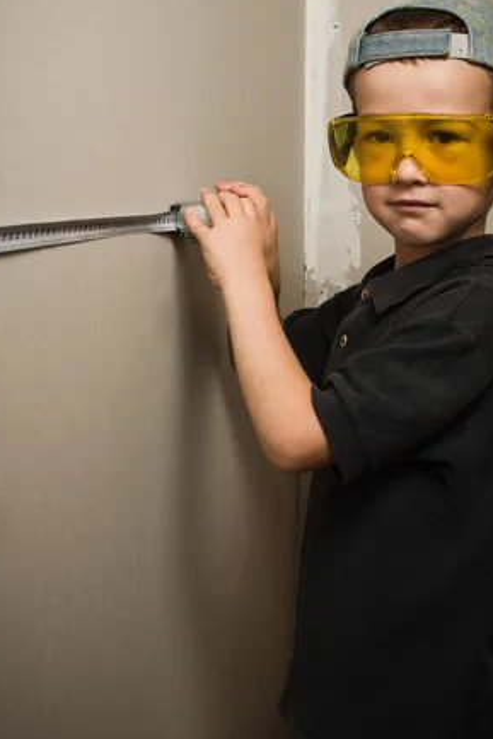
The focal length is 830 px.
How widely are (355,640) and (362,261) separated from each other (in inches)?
29.7

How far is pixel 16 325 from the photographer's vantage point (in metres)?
0.63

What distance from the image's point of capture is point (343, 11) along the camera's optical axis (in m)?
1.39

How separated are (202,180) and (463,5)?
1.11 ft

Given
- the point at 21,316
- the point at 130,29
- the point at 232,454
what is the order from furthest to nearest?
the point at 232,454
the point at 130,29
the point at 21,316

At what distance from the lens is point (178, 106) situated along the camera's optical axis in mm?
875

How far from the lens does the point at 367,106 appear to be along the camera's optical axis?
87cm

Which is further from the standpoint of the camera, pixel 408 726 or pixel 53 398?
pixel 408 726

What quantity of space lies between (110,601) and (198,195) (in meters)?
0.45

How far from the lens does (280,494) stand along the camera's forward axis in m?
1.46

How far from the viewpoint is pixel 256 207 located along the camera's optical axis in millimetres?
951

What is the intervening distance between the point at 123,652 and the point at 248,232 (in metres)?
0.46

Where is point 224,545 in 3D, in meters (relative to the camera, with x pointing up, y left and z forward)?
(-0.24, 0.03, 1.16)

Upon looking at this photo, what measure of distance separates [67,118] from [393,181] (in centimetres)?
35

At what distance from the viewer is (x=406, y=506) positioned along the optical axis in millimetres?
858

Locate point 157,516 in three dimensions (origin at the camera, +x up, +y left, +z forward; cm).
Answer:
(-16, 10, 92)

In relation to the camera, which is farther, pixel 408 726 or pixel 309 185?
pixel 309 185

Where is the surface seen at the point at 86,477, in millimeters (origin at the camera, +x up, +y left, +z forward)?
(-97, 145, 757)

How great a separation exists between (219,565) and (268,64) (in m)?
0.71

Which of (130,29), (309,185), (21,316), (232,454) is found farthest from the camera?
(309,185)

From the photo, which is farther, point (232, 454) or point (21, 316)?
point (232, 454)

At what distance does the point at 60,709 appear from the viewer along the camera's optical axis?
0.76 m

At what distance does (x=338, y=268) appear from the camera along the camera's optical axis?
1.49m
